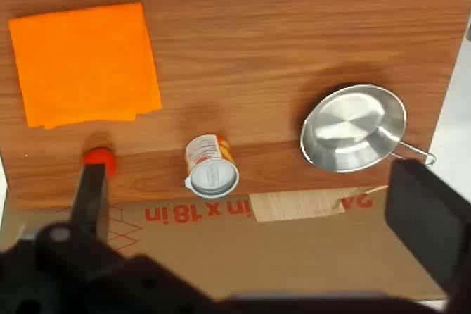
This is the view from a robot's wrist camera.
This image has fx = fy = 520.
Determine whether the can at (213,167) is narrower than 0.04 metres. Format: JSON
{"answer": false}
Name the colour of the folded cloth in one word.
Orange
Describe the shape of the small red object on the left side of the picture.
Small and round
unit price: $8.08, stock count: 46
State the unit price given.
$8.08
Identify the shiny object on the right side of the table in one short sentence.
It is a metal pan with a handle.
